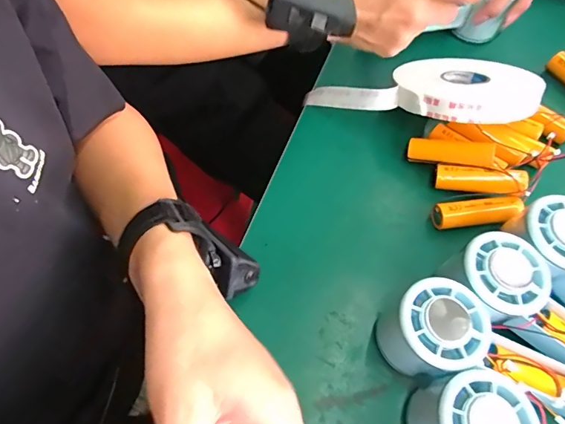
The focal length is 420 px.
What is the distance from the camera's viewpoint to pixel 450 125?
0.392 meters

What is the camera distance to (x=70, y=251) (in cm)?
26.2

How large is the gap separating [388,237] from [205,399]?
0.230 metres

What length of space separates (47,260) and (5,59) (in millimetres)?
111

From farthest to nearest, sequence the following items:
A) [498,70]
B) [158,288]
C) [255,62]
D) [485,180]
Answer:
[255,62]
[498,70]
[485,180]
[158,288]

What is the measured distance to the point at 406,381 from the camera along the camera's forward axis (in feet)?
0.987

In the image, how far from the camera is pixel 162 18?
1.180 ft

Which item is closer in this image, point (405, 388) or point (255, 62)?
point (405, 388)

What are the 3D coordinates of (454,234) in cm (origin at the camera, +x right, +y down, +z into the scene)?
(14.7, 1.9, 36.6)

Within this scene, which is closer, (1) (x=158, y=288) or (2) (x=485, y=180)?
(1) (x=158, y=288)

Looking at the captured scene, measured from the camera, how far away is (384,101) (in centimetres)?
38.3

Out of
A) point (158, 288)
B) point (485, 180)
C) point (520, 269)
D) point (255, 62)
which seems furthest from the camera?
point (255, 62)

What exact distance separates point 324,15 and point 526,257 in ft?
0.765

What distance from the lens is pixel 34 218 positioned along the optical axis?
8.86 inches

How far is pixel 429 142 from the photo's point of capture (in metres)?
0.384

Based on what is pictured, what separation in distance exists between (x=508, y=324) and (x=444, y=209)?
104 mm

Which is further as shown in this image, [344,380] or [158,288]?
[344,380]

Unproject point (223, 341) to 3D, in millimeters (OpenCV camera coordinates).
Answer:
(-30, 66, 211)

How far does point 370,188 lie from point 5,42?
0.991 ft

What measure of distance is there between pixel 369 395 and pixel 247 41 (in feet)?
0.992

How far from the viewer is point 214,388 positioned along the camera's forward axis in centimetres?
19.8

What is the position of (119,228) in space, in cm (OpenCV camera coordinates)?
(-11.7, 1.2, 29.7)

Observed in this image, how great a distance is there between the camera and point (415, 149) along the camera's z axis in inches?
15.24
